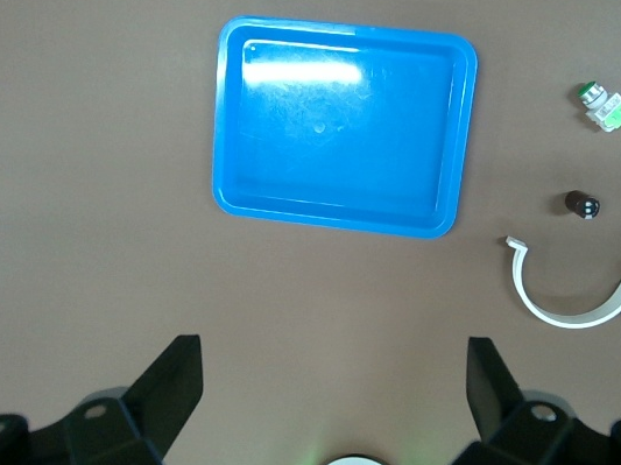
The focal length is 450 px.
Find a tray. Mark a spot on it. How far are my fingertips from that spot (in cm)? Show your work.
Where the fingertips would meet: pixel (334, 363), depth ≈ 16.4 cm
Tray: pixel (341, 120), depth ≈ 61.6 cm
Forward = object depth − fingertip depth = 61.6 − 16.4 = 45.2 cm
Right of the fingertips ≈ -1.8 cm
Down from the fingertips ≈ -16.0 cm
Straight-line distance = √(forward² + right² + down²) = √(45.2² + (-1.8)² + (-16.0)²) = 48.0 cm
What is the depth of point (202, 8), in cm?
60.4
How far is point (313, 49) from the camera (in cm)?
60.2
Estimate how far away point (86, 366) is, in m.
0.720
